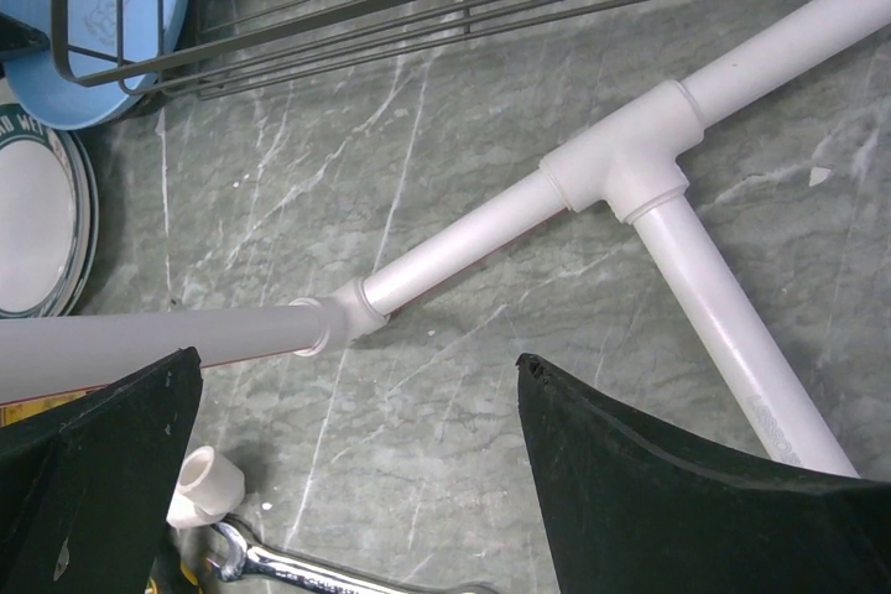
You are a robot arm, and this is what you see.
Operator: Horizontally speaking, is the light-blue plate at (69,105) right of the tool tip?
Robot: No.
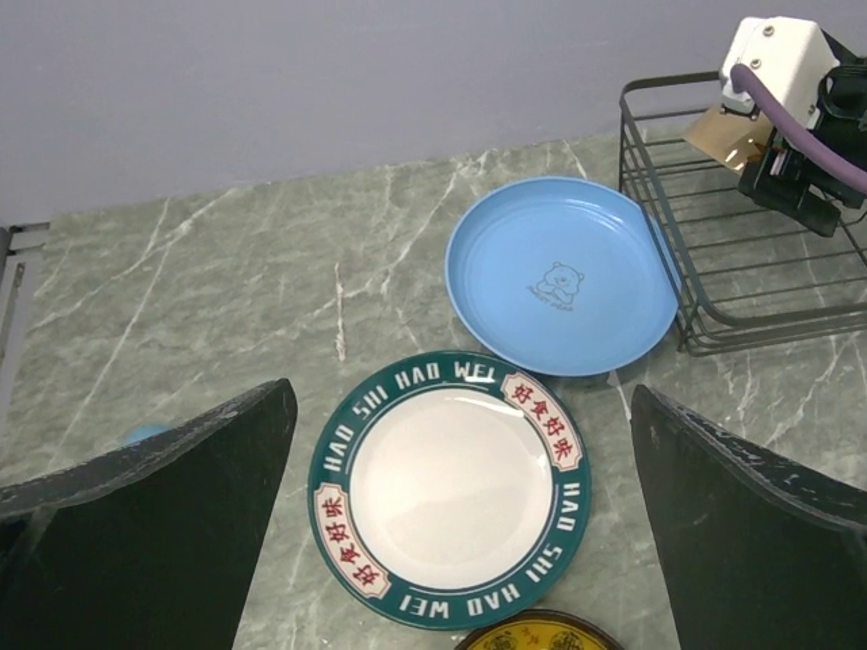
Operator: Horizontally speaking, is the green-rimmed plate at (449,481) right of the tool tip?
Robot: No.
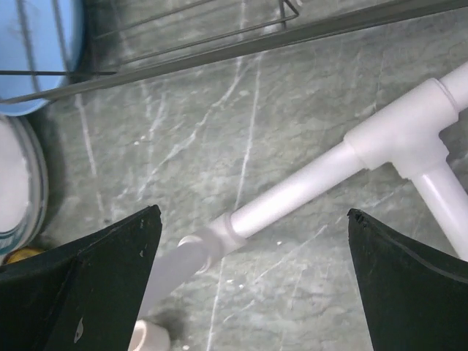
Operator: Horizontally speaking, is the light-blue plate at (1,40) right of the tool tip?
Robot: No.
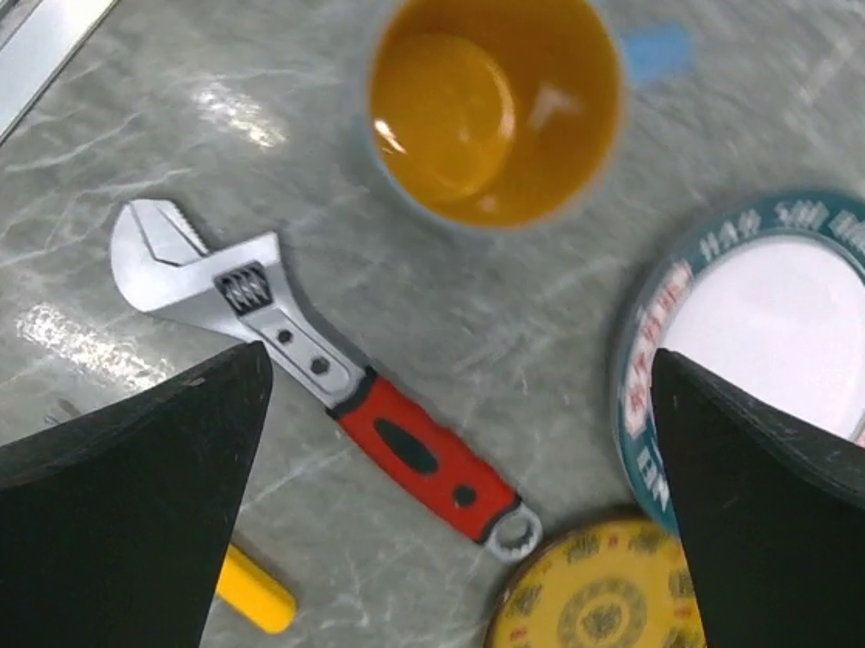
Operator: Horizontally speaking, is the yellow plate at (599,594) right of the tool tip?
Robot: Yes.
